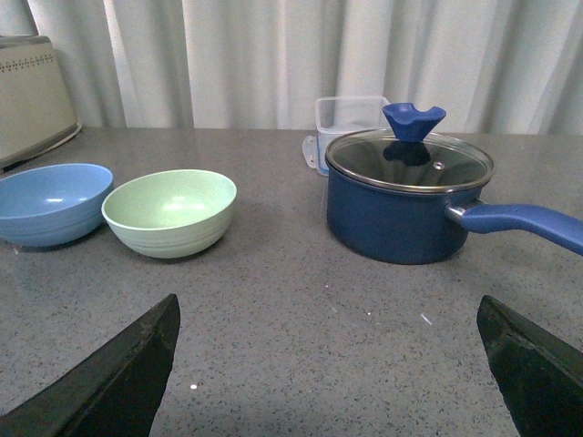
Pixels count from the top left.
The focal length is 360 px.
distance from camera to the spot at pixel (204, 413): 9.0 in
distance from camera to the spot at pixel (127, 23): 26.1 in
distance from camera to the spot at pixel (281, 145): 26.7 in
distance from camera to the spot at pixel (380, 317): 11.8 in
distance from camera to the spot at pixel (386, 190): 12.5 in
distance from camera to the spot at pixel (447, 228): 13.2 in
